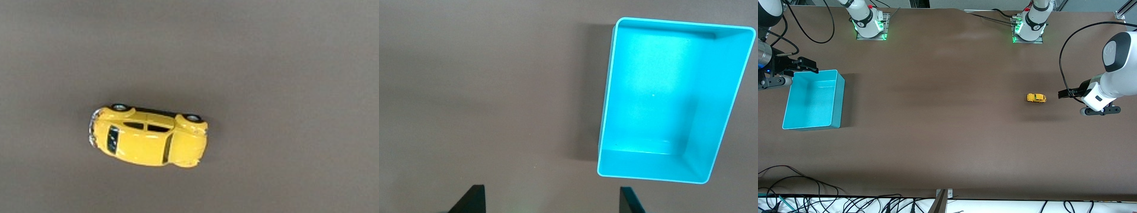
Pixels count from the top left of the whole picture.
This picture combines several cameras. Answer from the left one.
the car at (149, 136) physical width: 49 millimeters.
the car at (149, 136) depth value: 412 millimeters.
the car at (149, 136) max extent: 109 millimeters.
